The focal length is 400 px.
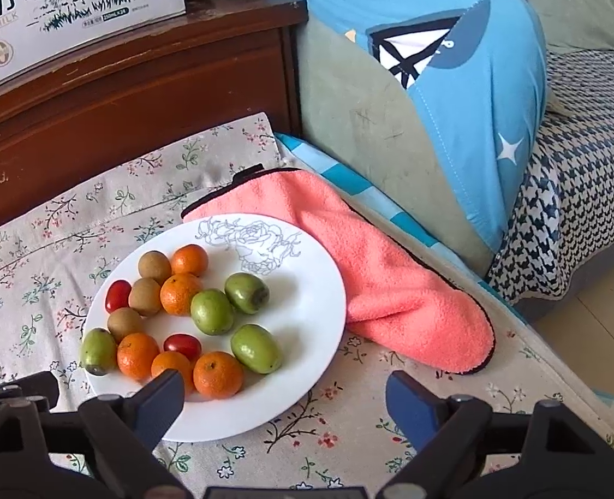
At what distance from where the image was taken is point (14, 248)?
0.379 m

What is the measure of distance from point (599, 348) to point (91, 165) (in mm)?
866

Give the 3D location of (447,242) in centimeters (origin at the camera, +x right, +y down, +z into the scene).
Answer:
(13.1, -0.8, 36.3)

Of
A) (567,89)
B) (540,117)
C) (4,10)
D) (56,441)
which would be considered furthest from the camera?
(567,89)

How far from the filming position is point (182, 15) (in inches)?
16.66

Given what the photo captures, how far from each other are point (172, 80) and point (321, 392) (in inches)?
14.58

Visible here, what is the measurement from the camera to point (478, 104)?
268 millimetres

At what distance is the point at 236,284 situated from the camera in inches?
11.22

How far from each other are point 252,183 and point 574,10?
103.0 cm

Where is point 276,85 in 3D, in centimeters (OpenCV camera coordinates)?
(-3.7, -21.3, 49.5)

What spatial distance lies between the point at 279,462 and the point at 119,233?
29.0cm

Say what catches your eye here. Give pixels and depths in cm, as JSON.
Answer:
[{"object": "blue cushion", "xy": [427, 93], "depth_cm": 30.6}, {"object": "milk carton box", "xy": [33, 7], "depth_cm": 32.0}, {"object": "white plate", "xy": [311, 296], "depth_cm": 29.5}, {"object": "pink towel", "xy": [377, 269], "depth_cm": 30.6}]

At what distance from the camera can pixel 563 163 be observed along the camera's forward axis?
0.378 meters

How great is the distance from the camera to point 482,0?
0.229 meters

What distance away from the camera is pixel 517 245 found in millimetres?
390

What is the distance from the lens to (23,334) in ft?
0.990

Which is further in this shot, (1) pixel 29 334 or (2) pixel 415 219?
(2) pixel 415 219

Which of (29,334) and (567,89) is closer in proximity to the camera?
(29,334)
